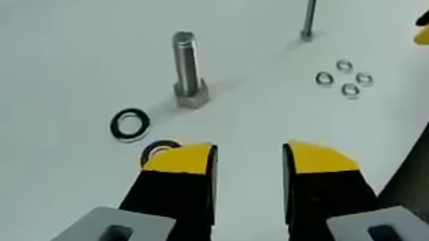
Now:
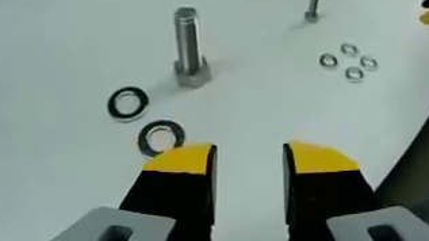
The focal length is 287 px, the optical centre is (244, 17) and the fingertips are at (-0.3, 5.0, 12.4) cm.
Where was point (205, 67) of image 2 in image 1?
[203, 88]
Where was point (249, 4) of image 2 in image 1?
[246, 25]
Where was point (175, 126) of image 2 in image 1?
[175, 145]
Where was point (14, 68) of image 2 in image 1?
[16, 89]
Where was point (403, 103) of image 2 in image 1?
[399, 118]
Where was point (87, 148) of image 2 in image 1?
[90, 167]
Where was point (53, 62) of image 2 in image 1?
[55, 85]
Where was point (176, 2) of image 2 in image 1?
[174, 26]
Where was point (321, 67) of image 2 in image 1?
[317, 84]
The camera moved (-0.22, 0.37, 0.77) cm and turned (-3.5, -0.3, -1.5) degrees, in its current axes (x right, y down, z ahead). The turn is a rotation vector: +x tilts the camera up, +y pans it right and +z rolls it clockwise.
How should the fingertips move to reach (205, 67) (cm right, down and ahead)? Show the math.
Same point in image 1: (203, 88)
Lens distortion: small
Corrected for the turn = (203, 88) rotated by (3.5, 0.3, 1.5) degrees = (203, 69)
Disparity in x = 203 - 205 = -2 px, too small to triangulate
Estimated depth ≈ 24.6 cm
Right of the camera ≈ -3.5 cm
Down from the camera ≈ 4.3 cm
From the fingertips = (right, down, depth) - fingertips = (-3.5, 4.3, 24.6) - (-0.3, 5.0, 12.4) = (-3.2, -0.7, 12.2) cm
Between the fingers? no
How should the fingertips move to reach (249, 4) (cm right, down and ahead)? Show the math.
Same point in image 1: (246, 25)
Lens distortion: small
Corrected for the turn = (246, 25) rotated by (3.5, 0.3, 1.5) degrees = (248, 8)
Disparity in y = 8 - 4 = 4 px, too small to triangulate
Estimated depth ≈ 35.4 cm
Right of the camera = (x - centre x) · depth / focal length = (249 - 244) · 35.4 / 287 = 0.6 cm
Down from the camera = (y - centre y) · depth / focal length = (4 - 17) · 35.4 / 287 = -1.6 cm
From the fingertips = (right, down, depth) - fingertips = (0.6, -1.6, 35.4) - (-0.3, 5.0, 12.4) = (0.9, -6.6, 23.0) cm
Between the fingers? no
